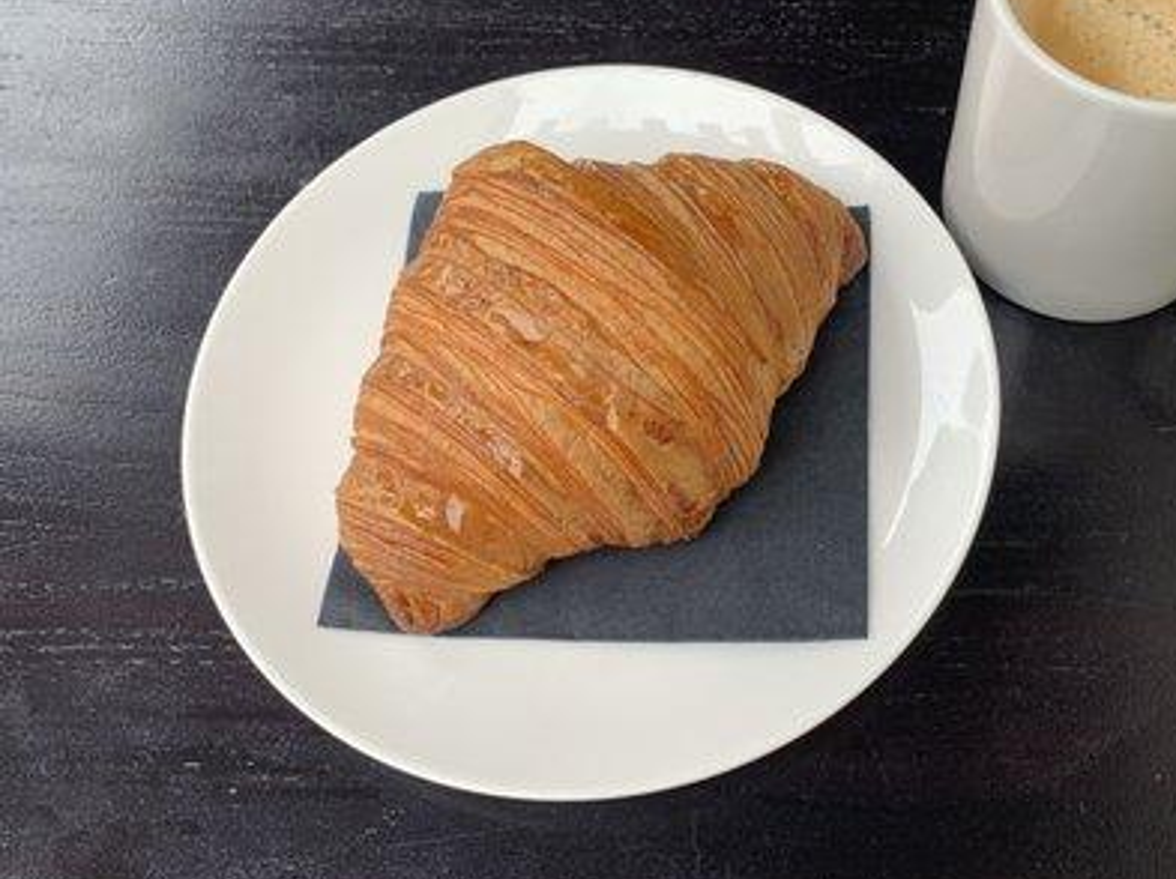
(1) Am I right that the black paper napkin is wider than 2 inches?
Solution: Yes
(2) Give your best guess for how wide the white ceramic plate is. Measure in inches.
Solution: 7.7 inches
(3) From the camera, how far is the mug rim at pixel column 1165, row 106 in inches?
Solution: 19.9 inches
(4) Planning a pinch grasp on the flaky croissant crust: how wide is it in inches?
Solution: 3.7 inches
